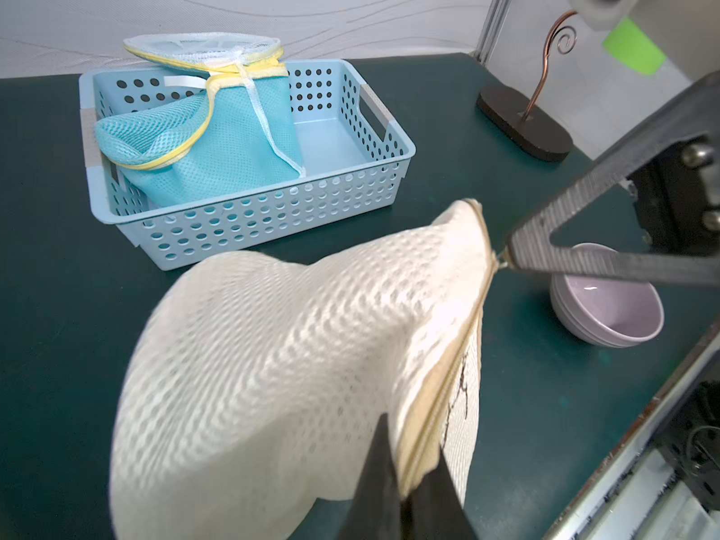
### In the image, going from the laundry bag at (208,145) to the light blue perforated basket at (172,233), is the direction up or down?
Down

### Would moving the gripper ahead by 40 cm carry its fingertips past the light blue perforated basket at (172,233)? True or false?
True

### Can you tell me which way the gripper should slide sideways to line up with the light blue perforated basket at (172,233)?
Left

### The laundry bag at (208,145) must be brought in line with the gripper. Does it move left or right in the image?
Right

